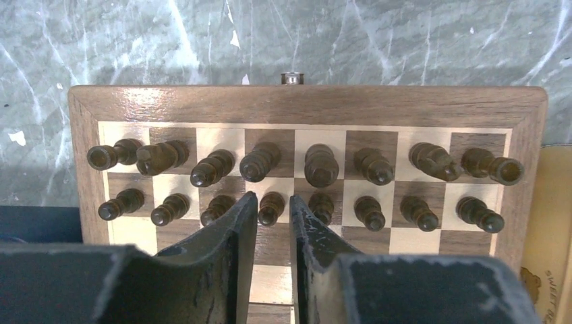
I'd like to know the distance between pixel (535, 204) and pixel (494, 15). In cm, please. Format: JSON -> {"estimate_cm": 11.9}
Tell me the distance from the viewpoint to pixel (398, 210). In cm, please. Format: JSON -> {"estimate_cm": 18.0}
Guess how far pixel (489, 237) is from the lens. In cm, please. Format: JSON -> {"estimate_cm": 17.8}
Would pixel (253, 38) be more than 45cm from the camera in this shot? Format: JSON -> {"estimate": false}
